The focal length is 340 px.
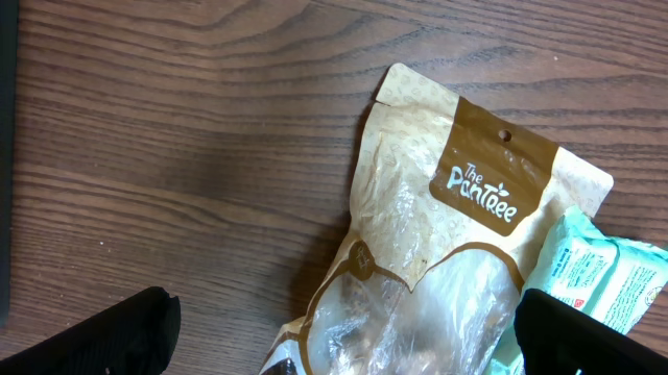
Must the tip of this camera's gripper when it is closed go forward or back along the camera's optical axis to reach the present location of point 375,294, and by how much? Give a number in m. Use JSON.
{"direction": "forward", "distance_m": 0.084}

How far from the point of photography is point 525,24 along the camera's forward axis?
19.1cm

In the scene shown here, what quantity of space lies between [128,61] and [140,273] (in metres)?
0.132

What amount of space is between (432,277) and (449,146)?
7.2 centimetres

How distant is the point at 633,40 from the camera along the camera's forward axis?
0.631 feet

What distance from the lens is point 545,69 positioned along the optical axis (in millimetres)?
196

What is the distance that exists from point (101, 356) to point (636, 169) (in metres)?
0.274

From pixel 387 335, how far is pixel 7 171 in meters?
0.248

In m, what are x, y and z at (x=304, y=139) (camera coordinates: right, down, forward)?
(-0.019, -0.030, 0.204)

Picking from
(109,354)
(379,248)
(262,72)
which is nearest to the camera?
(109,354)

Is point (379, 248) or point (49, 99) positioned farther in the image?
point (49, 99)

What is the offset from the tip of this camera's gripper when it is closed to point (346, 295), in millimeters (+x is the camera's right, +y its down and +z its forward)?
(7, 26, 95)

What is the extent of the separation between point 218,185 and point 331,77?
9.5cm

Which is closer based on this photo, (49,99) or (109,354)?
(109,354)

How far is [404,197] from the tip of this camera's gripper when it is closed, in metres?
0.093

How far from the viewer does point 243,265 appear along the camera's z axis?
219 millimetres

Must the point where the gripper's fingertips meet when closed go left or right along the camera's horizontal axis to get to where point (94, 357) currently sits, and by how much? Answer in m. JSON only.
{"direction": "left", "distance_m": 0.046}

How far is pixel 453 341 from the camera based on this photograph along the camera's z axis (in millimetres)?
197

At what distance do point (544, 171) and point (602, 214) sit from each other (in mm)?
57

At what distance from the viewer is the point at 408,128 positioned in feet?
0.586

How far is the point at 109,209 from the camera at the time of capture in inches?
8.36

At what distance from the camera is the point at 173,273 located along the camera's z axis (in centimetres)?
22.0

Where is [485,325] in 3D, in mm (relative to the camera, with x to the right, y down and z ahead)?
(90, 82, 202)

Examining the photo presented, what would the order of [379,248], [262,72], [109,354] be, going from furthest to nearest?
[262,72] → [379,248] → [109,354]

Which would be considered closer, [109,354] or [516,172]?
[109,354]

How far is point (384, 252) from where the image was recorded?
17.6 cm

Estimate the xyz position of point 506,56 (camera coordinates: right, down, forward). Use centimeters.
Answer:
(9.9, -7.6, 19.4)
